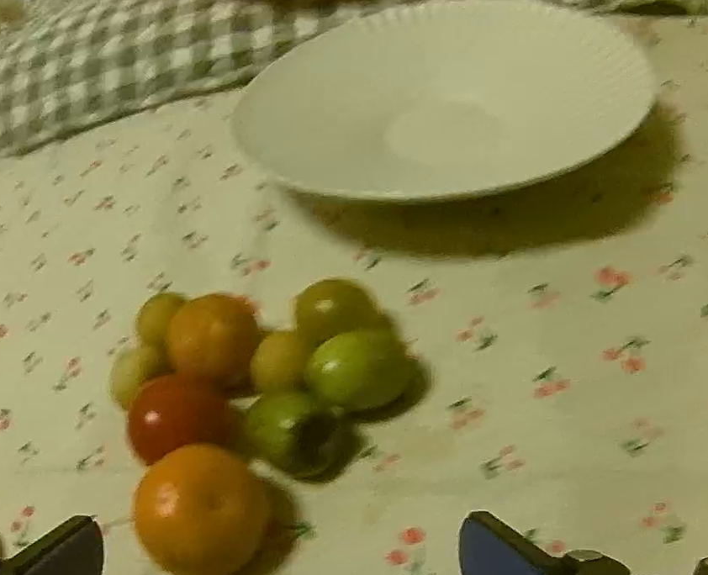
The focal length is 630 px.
The 3D distance between the spot at pixel (219, 498) and the spot at pixel (526, 345) comes to 11.9 centimeters.
From the spot at pixel (554, 181) to the spot at pixel (558, 517) it is 16.6 centimeters.
From the lens, the spot at pixel (178, 308) is about 24.8 centimeters away.
Between the spot at pixel (219, 498) and the spot at pixel (526, 345), the more distant from the lens is the spot at pixel (526, 345).
The distance from the spot at pixel (231, 338) to the spot at pixel (657, 309) is 16.0 centimeters.
When the spot at pixel (558, 517) and the spot at pixel (231, 338) are compared by camera distance, the farther is the spot at pixel (231, 338).
